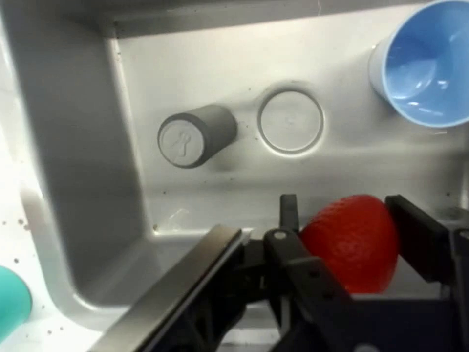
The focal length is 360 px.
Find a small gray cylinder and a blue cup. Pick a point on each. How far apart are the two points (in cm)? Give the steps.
Small gray cylinder: at (198, 136), depth ≈ 17.5 cm
Blue cup: at (442, 68), depth ≈ 19.5 cm
Difference in the image plane ≈ 13.3 cm
Depth difference = 19.5 - 17.5 = 2.0 cm
Straight-line distance = √(difference in the image plane² + depth difference²) = √(13.3² + 2.0²) = 13.4 cm
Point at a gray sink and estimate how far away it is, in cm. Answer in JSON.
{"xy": [86, 146], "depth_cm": 19.9}
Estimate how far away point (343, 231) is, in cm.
14.9
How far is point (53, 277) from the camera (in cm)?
18.5
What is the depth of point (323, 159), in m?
0.230
